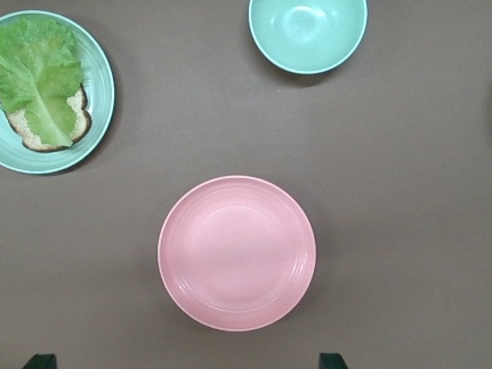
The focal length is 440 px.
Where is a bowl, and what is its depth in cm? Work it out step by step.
Position in the image: (308, 8)
Edges: (249, 13), (367, 13)
Size in the image = 367 - 249 = 118 px
Actual size ~ 13.7 cm
Distance from the camera = focal length * actual size / size in the image = 440 * 13.7 / 118 = 51.1 cm
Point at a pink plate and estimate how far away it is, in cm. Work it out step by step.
Position in the image: (238, 238)
Edges: (181, 198), (291, 308)
Size in the image = sqrt((291 - 181)**2 + (308 - 198)**2) = 156 px
Actual size ~ 19.7 cm
Distance from the camera = focal length * actual size / size in the image = 440 * 19.7 / 156 = 55.6 cm
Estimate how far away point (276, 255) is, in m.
0.576
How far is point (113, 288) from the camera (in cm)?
59.1
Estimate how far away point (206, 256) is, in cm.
57.9
